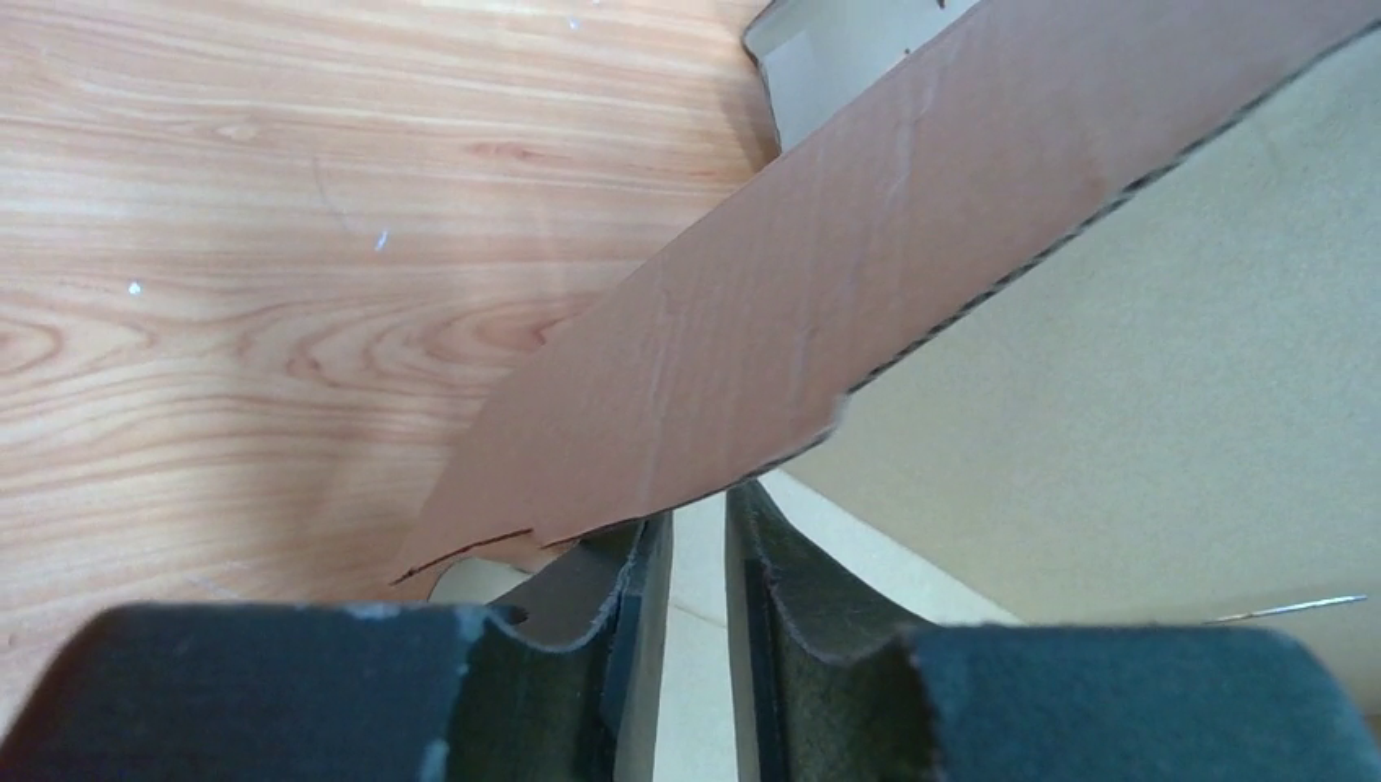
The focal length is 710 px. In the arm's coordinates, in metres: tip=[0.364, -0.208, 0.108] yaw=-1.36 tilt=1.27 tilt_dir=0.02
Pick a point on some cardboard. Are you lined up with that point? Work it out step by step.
Cardboard: pixel (1057, 98)
Going straight down, the gripper lands at: (537, 531)
Gap right in the image ≈ -0.007 m (measured parallel to the ground, though from here the point appears right of the landing spot)
Gap up in the image ≈ 0.028 m
Image right, in the arm's axes = (cos(yaw), sin(yaw)) = (cos(-1.36), sin(-1.36)) = (0.209, -0.978)
Image up, in the arm's axes = (-sin(yaw), cos(yaw)) = (0.978, 0.209)
Move = gap right × image right + gap up × image up = -0.007 × (0.209, -0.978) + 0.028 × (0.978, 0.209) = (0.026, 0.013) m
Goal = tip + move = (0.364, -0.208) + (0.026, 0.013) = (0.390, -0.195) m
Distance to move = √(0.026² + 0.013²) = 0.029 m
Lined up (within 0.02 m)? 0.029 ≥ 0.02, so no
